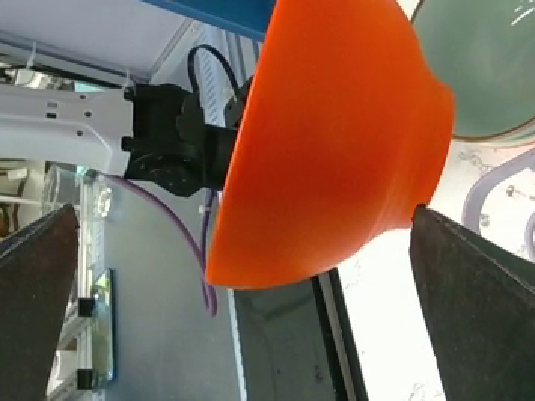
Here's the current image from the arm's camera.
Operator: Pushing the orange bowl @ 348,116 rightward: does that bring it nearer the image centre?
Robot: no
Operator: To turn away from the lime green bowl @ 516,18, should the wrist camera pan right or left?
Robot: left
Operator: With the camera turning leftward, would whatever is at the centre of the current view leave the shot earlier or later than the orange bowl @ 348,116?
Robot: later
